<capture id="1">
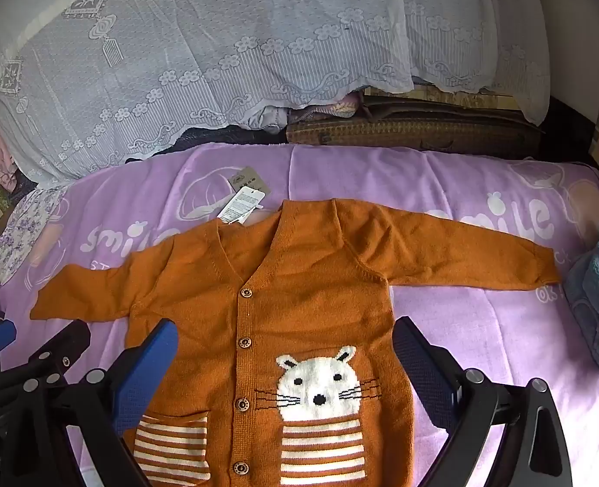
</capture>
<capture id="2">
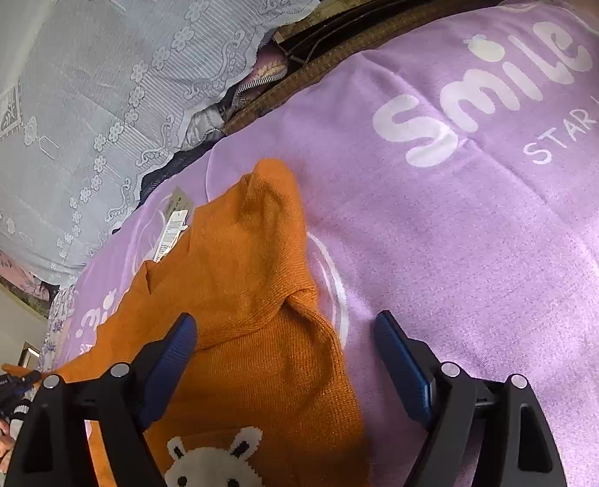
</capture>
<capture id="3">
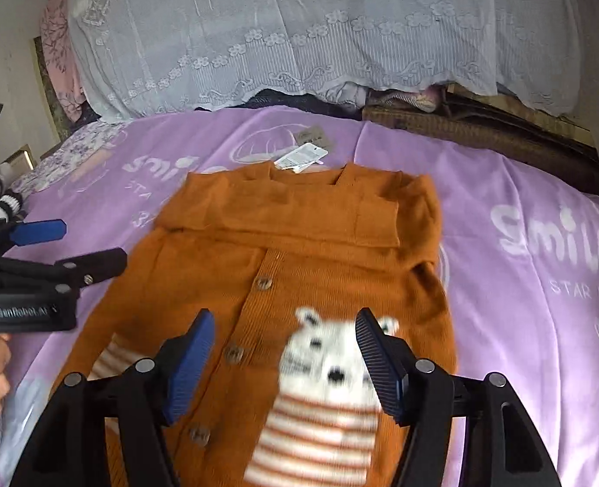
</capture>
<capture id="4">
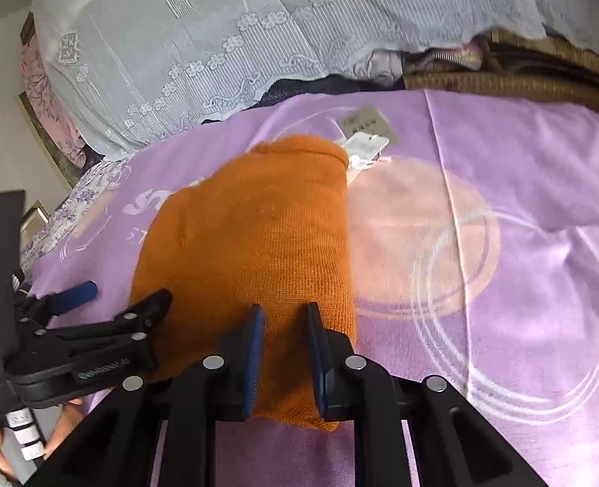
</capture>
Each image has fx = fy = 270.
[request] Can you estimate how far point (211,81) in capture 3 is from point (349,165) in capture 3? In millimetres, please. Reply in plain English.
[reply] From point (349,165) in capture 3 to point (211,81) in capture 3 it is 555 millimetres.
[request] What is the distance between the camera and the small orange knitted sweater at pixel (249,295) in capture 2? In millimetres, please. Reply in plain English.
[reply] The range from the camera to the small orange knitted sweater at pixel (249,295) in capture 2 is 154 millimetres.
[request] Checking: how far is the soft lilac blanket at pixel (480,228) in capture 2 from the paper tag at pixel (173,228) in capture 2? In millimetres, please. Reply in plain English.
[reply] Going straight from the soft lilac blanket at pixel (480,228) in capture 2 to the paper tag at pixel (173,228) in capture 2 covers 320 millimetres.
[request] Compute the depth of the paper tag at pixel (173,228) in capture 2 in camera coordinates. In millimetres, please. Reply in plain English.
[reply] The depth of the paper tag at pixel (173,228) in capture 2 is 310 millimetres.
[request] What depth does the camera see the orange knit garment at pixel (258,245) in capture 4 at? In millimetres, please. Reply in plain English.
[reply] Looking through the camera, the orange knit garment at pixel (258,245) in capture 4 is about 144 millimetres away.
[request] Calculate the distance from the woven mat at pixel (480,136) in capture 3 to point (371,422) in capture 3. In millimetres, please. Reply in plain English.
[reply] A straight line from the woven mat at pixel (480,136) in capture 3 to point (371,422) in capture 3 would be 570 millimetres long.
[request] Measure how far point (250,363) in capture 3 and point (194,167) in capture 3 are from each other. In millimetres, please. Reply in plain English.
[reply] Point (194,167) in capture 3 lies at a distance from point (250,363) in capture 3 of about 352 millimetres.
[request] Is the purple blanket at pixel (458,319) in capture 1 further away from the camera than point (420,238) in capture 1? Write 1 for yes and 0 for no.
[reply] 0
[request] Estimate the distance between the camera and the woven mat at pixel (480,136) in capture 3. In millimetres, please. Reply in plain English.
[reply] The woven mat at pixel (480,136) in capture 3 appears at a camera distance of 438 millimetres.
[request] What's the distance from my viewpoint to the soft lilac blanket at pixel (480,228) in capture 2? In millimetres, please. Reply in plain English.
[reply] The z-distance from the camera to the soft lilac blanket at pixel (480,228) in capture 2 is 97 millimetres.
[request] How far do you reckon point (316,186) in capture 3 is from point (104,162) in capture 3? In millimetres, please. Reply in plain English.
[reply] A string stretched from point (316,186) in capture 3 to point (104,162) in capture 3 would measure 512 millimetres.
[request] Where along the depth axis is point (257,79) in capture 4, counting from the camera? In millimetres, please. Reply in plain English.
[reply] Along the camera's viewing axis, point (257,79) in capture 4 is 498 millimetres out.
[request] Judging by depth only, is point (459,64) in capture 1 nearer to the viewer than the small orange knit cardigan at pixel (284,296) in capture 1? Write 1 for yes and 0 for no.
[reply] 0
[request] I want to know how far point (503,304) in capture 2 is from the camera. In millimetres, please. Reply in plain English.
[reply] Measured from the camera, point (503,304) in capture 2 is 75 millimetres away.
